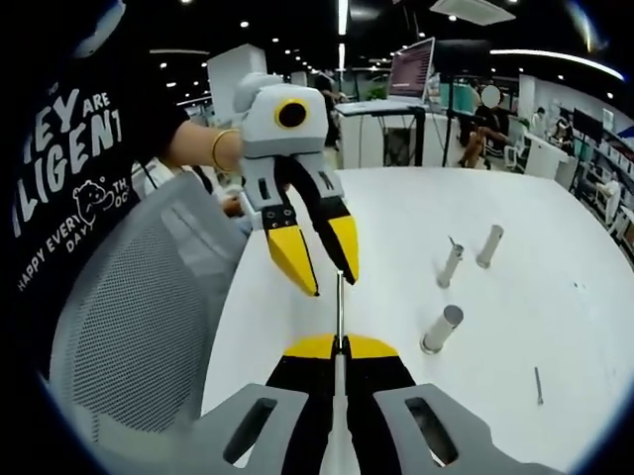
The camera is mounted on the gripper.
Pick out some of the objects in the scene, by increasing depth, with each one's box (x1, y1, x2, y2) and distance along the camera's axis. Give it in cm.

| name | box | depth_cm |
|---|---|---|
| silver metal cylinder | [420, 305, 464, 354] | 16.0 |
| silver metal cylinder | [437, 242, 465, 288] | 20.2 |
| silver metal cylinder | [476, 225, 504, 268] | 24.2 |
| white desk | [340, 113, 464, 169] | 180.3 |

